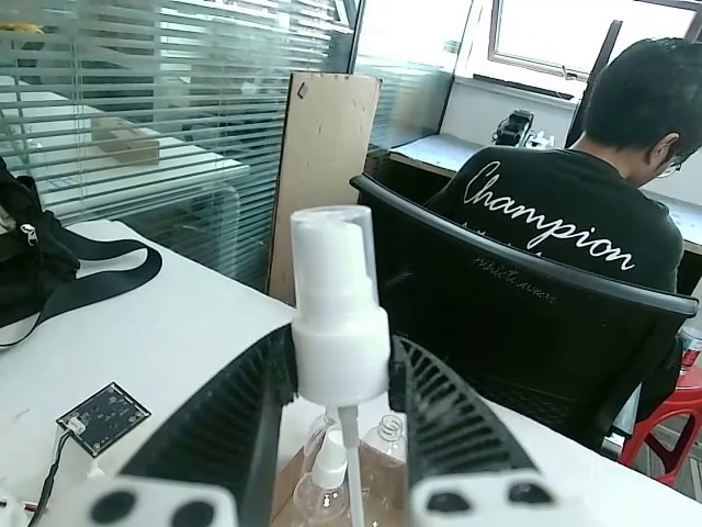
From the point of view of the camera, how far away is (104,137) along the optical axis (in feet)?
2.978

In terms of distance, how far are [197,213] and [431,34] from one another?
1119mm

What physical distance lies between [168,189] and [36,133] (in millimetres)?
300

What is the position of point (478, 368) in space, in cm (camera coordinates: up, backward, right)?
(-17.5, -83.1, 19.4)

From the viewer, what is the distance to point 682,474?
1.564m

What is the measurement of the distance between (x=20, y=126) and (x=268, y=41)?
603mm

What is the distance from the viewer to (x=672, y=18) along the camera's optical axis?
168.5 cm

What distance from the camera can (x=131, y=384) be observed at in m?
0.543

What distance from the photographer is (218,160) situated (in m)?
1.179

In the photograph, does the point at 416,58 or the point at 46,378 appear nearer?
the point at 46,378

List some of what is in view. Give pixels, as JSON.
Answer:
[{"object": "open bottle", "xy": [386, 429]}]

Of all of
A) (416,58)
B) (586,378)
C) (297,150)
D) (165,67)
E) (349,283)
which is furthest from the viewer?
(416,58)

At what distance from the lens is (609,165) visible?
81.1 cm

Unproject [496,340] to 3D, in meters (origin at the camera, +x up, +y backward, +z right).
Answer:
(-0.121, -0.782, 0.211)

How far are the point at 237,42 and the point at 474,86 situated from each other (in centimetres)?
133.3

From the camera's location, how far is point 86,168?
0.897m

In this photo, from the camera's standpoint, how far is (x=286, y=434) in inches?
20.61

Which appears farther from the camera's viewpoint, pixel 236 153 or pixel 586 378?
pixel 236 153
